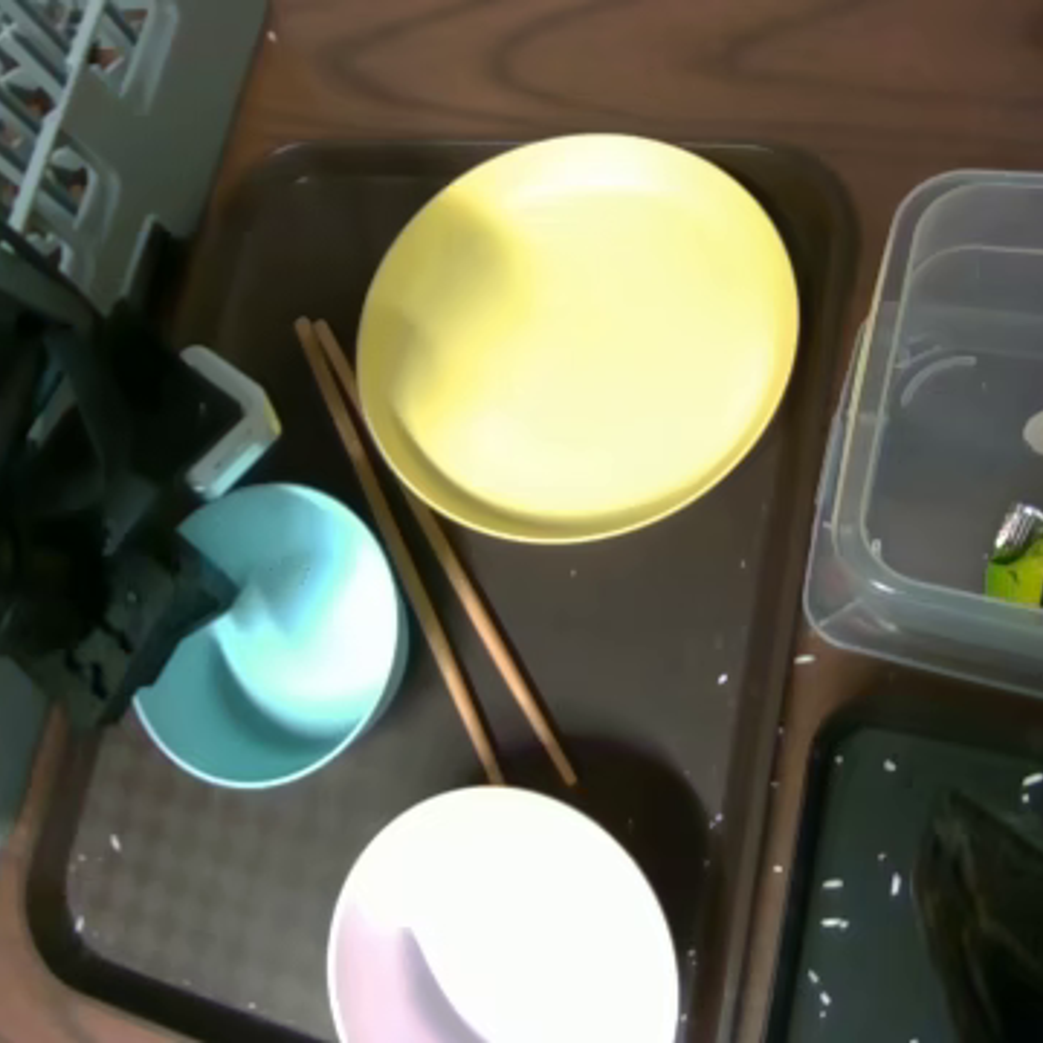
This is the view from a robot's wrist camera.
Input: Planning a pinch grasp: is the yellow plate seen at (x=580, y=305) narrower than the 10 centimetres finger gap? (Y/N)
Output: N.
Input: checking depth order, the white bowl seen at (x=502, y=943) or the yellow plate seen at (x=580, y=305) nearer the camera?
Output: The white bowl.
